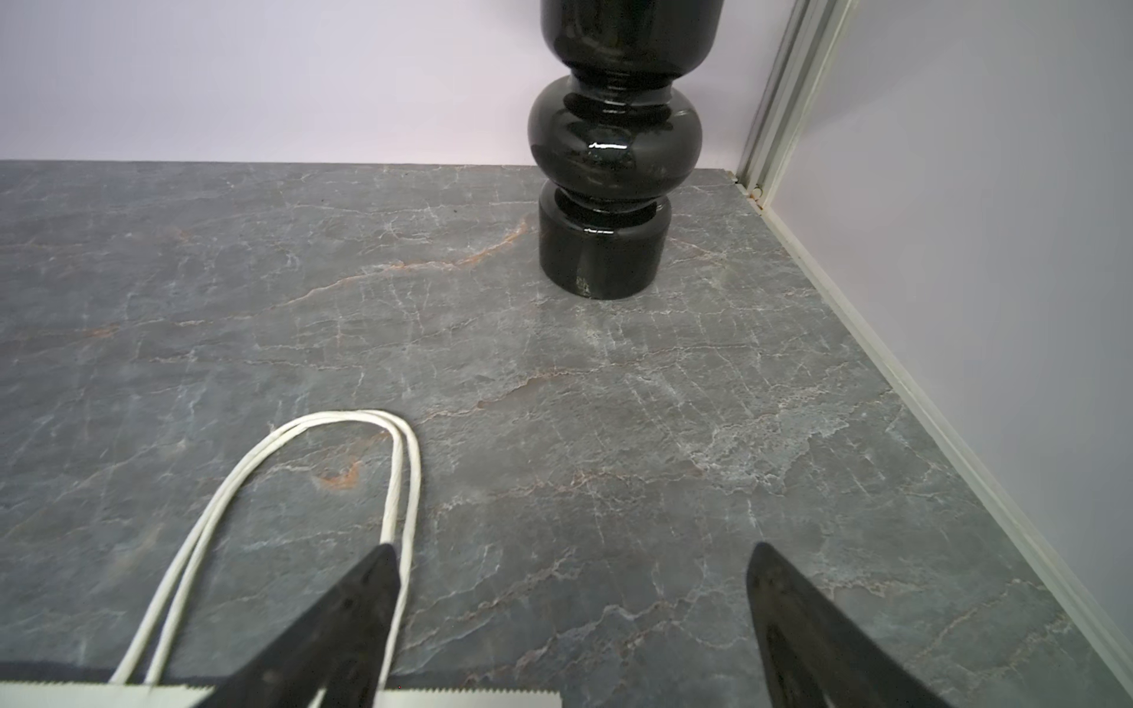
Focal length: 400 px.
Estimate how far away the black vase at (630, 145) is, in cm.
21.2
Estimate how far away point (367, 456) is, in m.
0.194
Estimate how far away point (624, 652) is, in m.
0.149
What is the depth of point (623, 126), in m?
0.202
